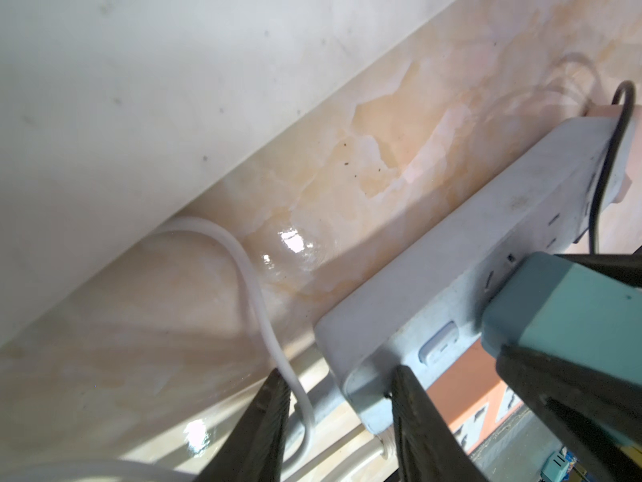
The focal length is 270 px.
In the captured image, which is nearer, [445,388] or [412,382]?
[412,382]

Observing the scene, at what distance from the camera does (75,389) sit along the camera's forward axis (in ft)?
0.24

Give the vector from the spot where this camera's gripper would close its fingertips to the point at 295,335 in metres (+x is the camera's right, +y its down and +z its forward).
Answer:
(-0.014, -0.015, 0.004)

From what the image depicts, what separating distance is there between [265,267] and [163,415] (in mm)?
52

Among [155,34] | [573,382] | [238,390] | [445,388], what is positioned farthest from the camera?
[445,388]

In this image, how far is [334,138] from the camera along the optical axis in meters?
0.08

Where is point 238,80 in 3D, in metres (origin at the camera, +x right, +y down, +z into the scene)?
(-0.016, -0.029, 0.052)

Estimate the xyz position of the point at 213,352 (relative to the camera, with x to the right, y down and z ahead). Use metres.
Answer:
(-0.033, 0.032, 0.087)

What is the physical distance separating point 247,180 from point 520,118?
5.14 inches

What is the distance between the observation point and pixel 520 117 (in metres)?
0.12

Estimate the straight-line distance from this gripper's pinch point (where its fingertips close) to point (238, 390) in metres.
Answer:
0.03

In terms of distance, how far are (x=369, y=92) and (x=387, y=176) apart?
2.7 centimetres

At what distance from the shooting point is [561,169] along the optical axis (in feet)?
0.35

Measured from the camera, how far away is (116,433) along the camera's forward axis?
81mm

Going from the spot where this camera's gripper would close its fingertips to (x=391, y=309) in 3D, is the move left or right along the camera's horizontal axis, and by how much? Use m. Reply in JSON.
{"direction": "right", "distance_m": 0.019}

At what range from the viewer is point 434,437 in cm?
6.4

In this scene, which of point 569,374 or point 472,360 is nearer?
point 569,374

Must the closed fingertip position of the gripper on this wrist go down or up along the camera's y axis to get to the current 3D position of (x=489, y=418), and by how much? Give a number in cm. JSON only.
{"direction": "down", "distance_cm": 5.0}

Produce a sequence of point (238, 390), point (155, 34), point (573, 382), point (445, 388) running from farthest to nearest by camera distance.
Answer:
point (445, 388)
point (238, 390)
point (573, 382)
point (155, 34)

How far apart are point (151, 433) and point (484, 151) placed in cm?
15.9

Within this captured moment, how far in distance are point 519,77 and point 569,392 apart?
11.5 cm

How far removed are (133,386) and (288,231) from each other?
0.06 meters

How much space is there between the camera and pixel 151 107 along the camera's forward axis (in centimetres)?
4.8

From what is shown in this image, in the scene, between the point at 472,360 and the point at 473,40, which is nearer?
the point at 473,40

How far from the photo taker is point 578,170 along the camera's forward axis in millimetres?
107

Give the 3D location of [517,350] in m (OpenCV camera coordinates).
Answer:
(0.065, 0.034, 0.087)

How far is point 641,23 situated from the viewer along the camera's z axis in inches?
5.79
